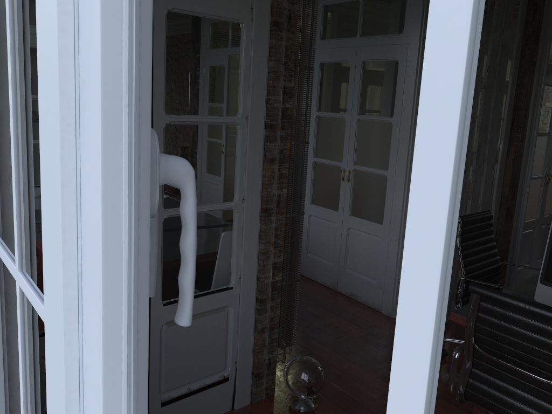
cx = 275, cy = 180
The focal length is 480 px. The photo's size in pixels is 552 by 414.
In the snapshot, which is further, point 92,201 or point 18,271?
point 18,271

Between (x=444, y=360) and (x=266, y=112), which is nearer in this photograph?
(x=266, y=112)

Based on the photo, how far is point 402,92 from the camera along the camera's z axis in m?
3.69

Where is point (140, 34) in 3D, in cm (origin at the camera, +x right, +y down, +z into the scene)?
(-11, -11, 37)

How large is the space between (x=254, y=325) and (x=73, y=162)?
239 centimetres

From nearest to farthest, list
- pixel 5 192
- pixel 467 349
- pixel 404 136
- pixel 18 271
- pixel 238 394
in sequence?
1. pixel 18 271
2. pixel 5 192
3. pixel 467 349
4. pixel 238 394
5. pixel 404 136

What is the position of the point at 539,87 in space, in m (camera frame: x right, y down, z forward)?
(2.29, -0.81, 4.14)

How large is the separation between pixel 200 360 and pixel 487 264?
6.64ft

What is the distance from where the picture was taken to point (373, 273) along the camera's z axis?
159 inches

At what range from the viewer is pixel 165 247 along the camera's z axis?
87.8 inches

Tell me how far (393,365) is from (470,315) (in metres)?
1.98

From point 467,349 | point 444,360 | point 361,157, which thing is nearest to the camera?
point 467,349

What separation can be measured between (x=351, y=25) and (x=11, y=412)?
12.1ft

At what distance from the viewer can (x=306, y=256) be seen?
4.67 metres

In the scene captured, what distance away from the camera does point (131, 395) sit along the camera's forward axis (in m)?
0.42

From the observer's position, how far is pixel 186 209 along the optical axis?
48cm

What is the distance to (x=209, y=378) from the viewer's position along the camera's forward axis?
2.53 metres

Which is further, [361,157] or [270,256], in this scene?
[361,157]

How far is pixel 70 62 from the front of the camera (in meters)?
0.40

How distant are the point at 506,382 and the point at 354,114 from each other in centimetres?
255

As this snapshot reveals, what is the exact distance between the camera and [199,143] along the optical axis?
2.25 metres

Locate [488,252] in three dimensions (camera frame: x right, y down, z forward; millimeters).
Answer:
(1467, 496, 3301)

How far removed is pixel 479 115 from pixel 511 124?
0.56 metres
